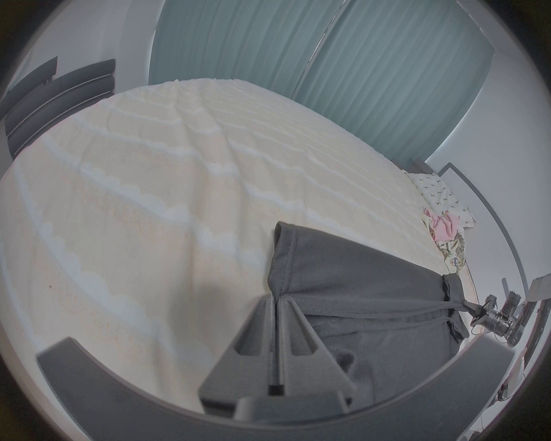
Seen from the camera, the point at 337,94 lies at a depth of 102.5 cm.
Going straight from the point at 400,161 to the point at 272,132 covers 192.3 cm.
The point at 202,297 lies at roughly 8.3 cm from the camera.
